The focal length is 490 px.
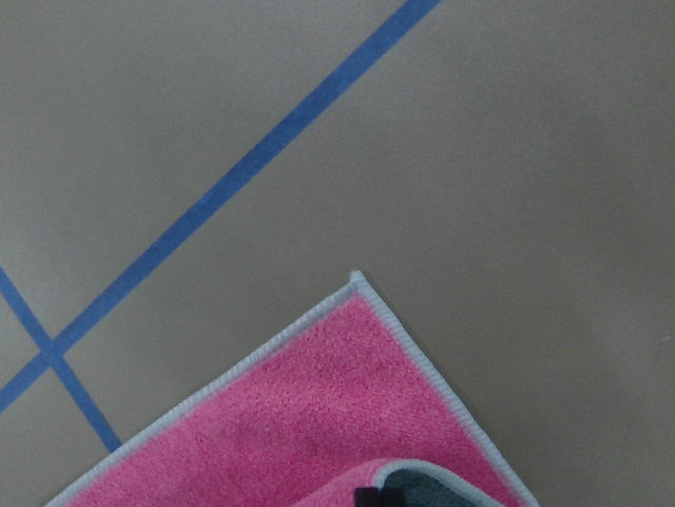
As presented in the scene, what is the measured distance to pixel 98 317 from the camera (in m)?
0.255

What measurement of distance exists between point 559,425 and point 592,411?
14 millimetres

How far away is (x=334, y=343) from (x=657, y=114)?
0.161 m

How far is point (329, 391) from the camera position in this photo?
0.737 ft

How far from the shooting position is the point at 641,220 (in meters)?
0.190

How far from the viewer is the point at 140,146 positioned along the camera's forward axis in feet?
0.796

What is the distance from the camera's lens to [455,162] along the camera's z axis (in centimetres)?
20.6

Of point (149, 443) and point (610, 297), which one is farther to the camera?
point (149, 443)

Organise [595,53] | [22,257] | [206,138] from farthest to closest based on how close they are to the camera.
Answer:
[22,257] > [206,138] > [595,53]

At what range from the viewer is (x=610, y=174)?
19.1 cm

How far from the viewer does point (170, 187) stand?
0.240 m

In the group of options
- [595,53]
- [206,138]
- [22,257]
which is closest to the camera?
[595,53]

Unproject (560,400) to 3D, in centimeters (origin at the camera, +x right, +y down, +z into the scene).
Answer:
(9.2, 6.2, 20.2)

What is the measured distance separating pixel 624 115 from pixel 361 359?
0.482 ft

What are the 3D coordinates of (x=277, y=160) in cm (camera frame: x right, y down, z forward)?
(-2.8, -4.2, 22.5)

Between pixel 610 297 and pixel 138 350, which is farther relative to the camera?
pixel 138 350

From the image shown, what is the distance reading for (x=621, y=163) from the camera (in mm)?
190

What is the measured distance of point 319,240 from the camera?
223mm

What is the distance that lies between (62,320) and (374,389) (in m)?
0.171

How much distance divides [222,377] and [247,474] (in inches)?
1.92

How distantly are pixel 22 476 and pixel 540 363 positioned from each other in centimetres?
28.5

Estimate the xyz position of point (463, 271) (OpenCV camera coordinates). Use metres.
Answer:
(0.054, 0.009, 0.208)

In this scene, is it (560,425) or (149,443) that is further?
(149,443)
